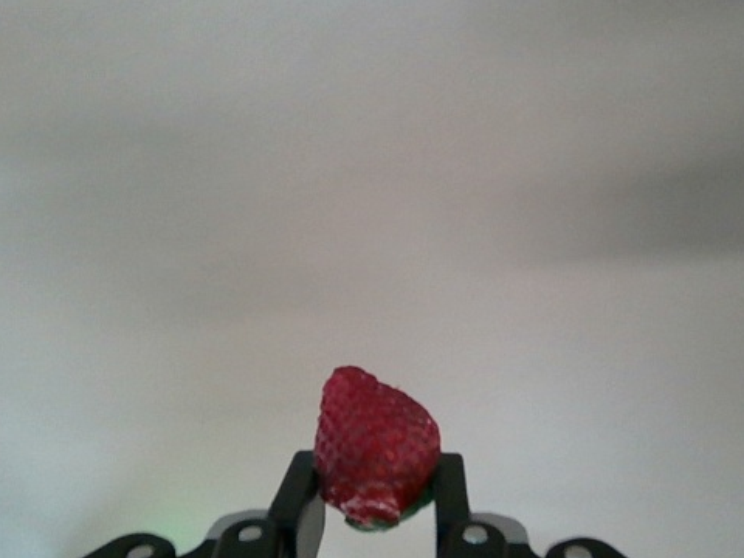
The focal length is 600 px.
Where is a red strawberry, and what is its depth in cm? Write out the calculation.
Position in the image: (377, 445)
Edges: (364, 527), (387, 386)
Size in the image = √((387 - 364)² + (527 - 386)²) = 143 px
Physical size ≈ 3.4 cm
Depth = focal length × physical size / size in the image = 600 × 3.4 / 143 = 14.3 cm
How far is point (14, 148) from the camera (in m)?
0.352
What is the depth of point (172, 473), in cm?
51.2
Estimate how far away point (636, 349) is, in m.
0.347
